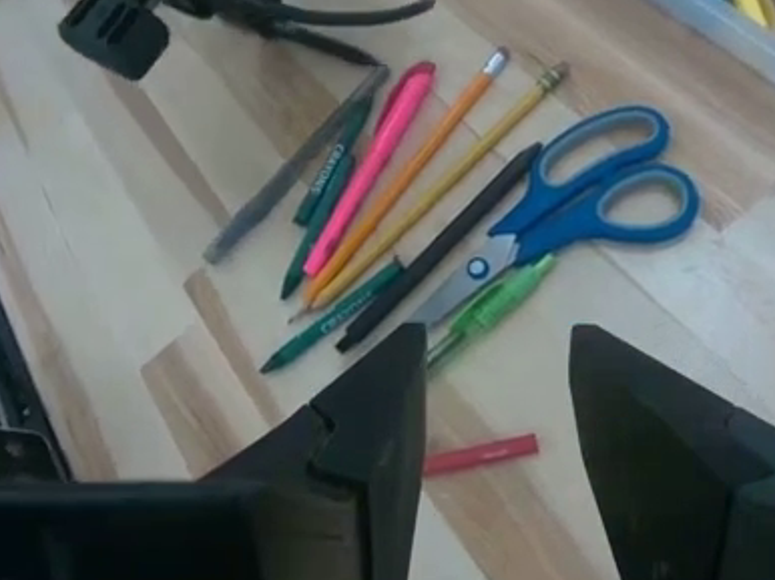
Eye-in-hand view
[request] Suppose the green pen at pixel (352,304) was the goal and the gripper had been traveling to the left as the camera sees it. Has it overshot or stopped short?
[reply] stopped short
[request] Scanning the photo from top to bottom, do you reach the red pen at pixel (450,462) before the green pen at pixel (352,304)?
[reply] no
